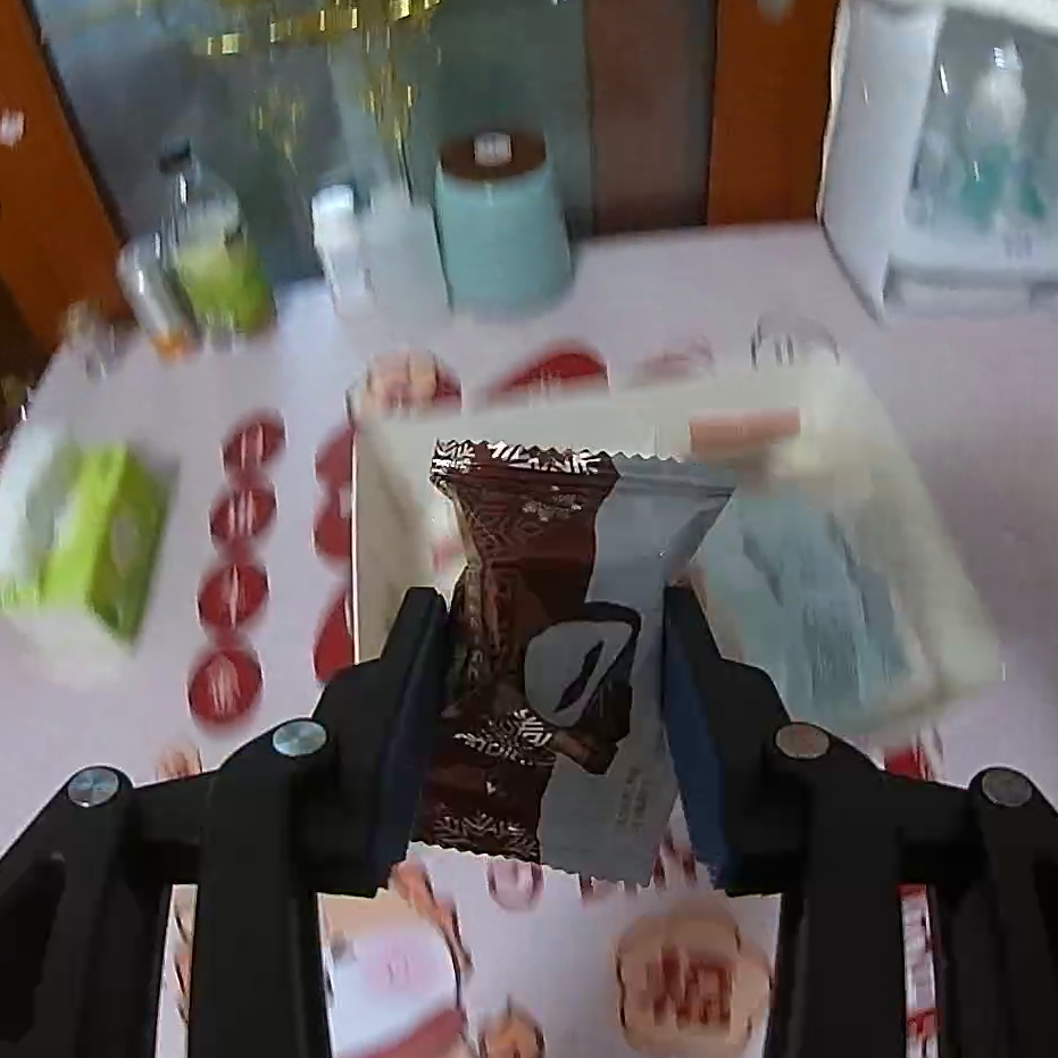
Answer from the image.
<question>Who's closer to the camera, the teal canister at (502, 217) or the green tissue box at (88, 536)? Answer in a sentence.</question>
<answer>Between the teal canister at (502, 217) and the green tissue box at (88, 536), the one closer to the camera is the green tissue box.</answer>
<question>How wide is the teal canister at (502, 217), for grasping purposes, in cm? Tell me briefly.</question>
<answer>Edge to edge, the teal canister at (502, 217) spans 10.5 centimeters.</answer>
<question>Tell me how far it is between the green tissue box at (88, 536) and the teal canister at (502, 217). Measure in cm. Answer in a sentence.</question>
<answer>The segment joining the green tissue box at (88, 536) and the teal canister at (502, 217) has a length of 38.9 centimeters.</answer>
